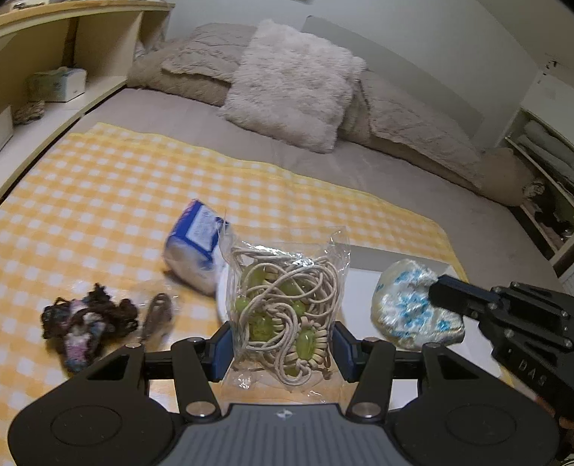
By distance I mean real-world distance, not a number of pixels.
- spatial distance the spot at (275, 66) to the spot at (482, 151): 1346 millimeters
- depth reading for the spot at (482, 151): 1334 millimeters
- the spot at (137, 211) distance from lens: 399 millimeters
